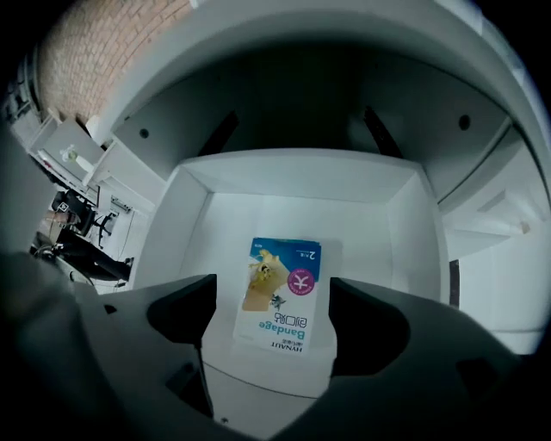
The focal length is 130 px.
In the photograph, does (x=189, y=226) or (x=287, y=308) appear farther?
(x=189, y=226)

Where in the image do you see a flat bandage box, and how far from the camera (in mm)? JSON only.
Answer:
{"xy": [281, 293], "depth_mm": 142}

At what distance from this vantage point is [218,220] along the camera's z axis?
22.0 centimetres

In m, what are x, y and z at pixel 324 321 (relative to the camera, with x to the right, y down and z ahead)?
(0.064, 0.132, 0.129)

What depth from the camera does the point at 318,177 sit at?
0.15 meters

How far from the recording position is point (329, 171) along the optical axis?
0.461 feet

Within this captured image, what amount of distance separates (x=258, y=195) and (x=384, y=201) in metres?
0.19

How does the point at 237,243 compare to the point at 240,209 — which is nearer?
the point at 237,243

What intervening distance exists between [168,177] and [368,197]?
12.34 inches

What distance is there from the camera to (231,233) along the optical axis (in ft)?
0.67

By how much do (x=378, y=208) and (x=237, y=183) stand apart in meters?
0.22

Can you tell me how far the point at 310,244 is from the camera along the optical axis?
153mm

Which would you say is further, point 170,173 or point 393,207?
point 170,173

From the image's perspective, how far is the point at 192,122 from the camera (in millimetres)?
199

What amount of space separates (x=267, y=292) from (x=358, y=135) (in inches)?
17.65

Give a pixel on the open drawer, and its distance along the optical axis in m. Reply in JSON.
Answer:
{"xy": [369, 228], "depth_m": 0.159}

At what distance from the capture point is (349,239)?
0.534ft

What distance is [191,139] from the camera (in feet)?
0.69

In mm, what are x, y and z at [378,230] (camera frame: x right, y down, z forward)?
(149, 21, 154)
